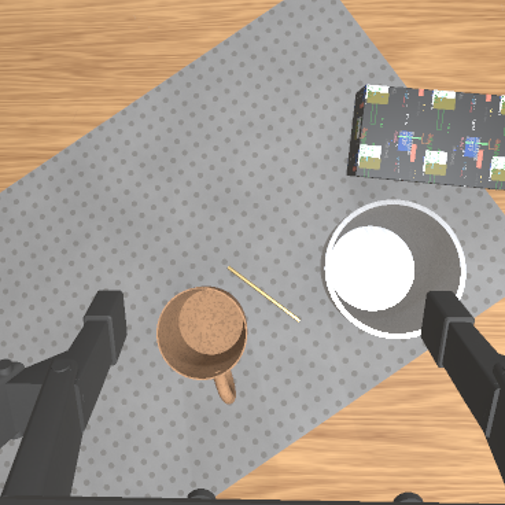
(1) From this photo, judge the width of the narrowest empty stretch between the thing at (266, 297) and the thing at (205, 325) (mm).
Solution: 18 mm.
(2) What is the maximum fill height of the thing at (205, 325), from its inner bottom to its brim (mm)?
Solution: 82 mm.
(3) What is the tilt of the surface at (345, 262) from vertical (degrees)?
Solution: 90 deg.
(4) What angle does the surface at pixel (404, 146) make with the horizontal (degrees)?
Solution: 11 deg.
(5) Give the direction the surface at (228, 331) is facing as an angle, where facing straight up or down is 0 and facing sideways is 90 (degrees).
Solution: 0 deg.
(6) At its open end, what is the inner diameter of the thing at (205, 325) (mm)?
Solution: 69 mm.
